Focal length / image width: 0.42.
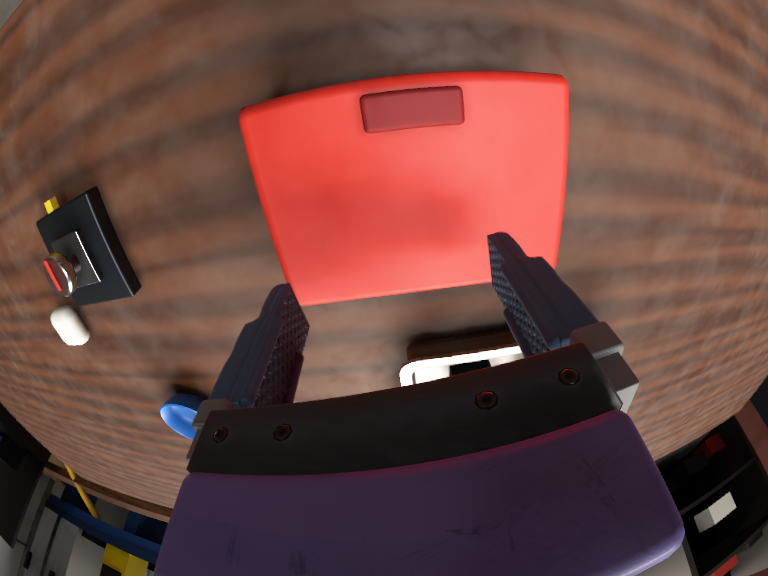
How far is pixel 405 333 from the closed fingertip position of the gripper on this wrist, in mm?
148

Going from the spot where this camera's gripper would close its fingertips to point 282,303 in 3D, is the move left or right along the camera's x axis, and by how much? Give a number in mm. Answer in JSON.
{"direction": "left", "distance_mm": 49}

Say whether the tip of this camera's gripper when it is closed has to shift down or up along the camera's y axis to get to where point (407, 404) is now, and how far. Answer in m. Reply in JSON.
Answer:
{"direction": "down", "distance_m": 0.026}

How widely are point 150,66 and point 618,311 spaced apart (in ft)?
1.597

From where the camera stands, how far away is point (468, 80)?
0.433 feet

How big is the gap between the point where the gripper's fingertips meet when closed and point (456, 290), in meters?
0.129

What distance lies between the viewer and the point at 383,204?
0.555 feet

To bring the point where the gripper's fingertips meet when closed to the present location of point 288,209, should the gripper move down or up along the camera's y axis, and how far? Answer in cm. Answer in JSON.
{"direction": "up", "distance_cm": 4.1}

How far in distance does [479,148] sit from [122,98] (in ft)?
0.855

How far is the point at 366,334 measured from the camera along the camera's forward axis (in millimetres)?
294

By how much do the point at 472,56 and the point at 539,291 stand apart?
165 mm

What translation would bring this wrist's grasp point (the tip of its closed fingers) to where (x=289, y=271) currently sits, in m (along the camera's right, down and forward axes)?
(-0.061, -0.008, 0.038)

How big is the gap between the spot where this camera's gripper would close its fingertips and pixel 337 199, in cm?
5.5

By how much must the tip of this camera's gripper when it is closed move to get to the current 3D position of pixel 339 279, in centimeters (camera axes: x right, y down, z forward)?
(-3.1, -0.3, 4.2)

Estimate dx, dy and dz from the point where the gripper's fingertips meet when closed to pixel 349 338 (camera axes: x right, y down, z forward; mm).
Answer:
(-36, 49, 142)

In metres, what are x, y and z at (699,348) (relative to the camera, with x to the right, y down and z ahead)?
(0.530, 0.102, 0.351)

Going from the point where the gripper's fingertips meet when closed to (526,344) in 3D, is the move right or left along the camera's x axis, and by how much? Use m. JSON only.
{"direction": "right", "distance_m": 0.048}

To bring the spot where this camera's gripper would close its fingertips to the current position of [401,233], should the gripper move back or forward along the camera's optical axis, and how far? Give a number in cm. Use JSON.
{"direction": "forward", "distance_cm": 2.6}

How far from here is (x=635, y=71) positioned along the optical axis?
156mm

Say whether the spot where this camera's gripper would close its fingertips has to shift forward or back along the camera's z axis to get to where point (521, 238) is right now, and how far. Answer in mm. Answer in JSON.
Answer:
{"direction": "forward", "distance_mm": 28}
